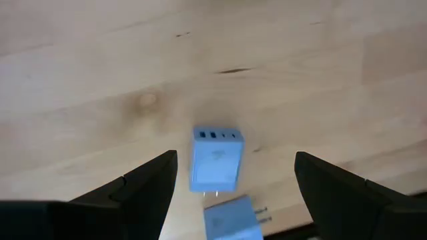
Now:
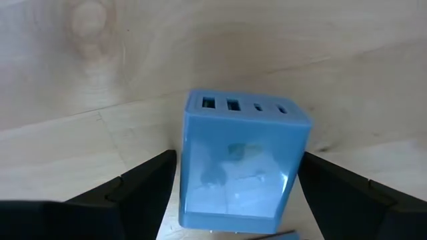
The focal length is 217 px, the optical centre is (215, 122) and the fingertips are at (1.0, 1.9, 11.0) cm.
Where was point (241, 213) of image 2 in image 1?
[219, 181]
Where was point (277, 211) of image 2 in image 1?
[234, 178]
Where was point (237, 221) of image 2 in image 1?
[217, 184]
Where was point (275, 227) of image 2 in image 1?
[234, 186]
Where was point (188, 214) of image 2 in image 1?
[193, 181]
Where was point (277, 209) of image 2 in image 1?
[235, 178]
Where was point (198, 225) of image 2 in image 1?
[198, 189]
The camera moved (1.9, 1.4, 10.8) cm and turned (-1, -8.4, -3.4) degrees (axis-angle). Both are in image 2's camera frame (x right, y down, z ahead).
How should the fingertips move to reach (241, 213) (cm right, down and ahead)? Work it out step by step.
Match in image 1: (219, 181)
Lens distortion: small
With the camera's turn undone = (219, 181) rotated by (1, 8.4, 3.4) degrees = (248, 179)
Disparity in y = 179 − 213 = -34 px
Pixels from centre = 179 − 122 = 57 px
Depth = (focal length × move down − pixels from centre × move ahead) / disparity = (217 × 1.4 − 57 × 10.8) / (-34) = (303.8 − 615.6) / (-34) = -311.8 / (-34) = 9.2 cm
Right of the camera = (x − centre x) × depth / focal length = (241 − 215) × 9.2 / 217 = 1.1 cm
Down from the camera = (y − centre y) × depth / focal length = (213 − 122) × 9.2 / 217 = 3.9 cm
Offset = (right, down, depth) − fingertips = (1.1, 3.9, 9.2) − (1.0, 1.9, 11.0) = (0.1, 2.0, -1.8) cm
If I closed now, would that point be between the fingertips? maybe
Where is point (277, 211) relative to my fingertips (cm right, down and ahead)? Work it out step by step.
Match in image 1: (234, 178)
Lens distortion: small
With the camera's turn undone = (234, 178) rotated by (1, 8.4, 3.4) degrees = (263, 177)
Disparity in y = 177 − 211 = -34 px
Pixels from centre = 177 − 122 = 55 px
Depth = (focal length × move down − pixels from centre × move ahead) / disparity = (217 × 1.4 − 55 × 10.8) / (-34) = (303.8 − 594) / (-34) = -290.2 / (-34) = 8.5 cm
Right of the camera = (x − centre x) × depth / focal length = (277 − 215) × 8.5 / 217 = 2.4 cm
Down from the camera = (y − centre y) × depth / focal length = (211 − 122) × 8.5 / 217 = 3.5 cm
Offset = (right, down, depth) − fingertips = (2.4, 3.5, 8.5) − (1.0, 1.9, 11.0) = (1.4, 1.6, -2.5) cm
If I closed now, would that point be between the fingertips? maybe
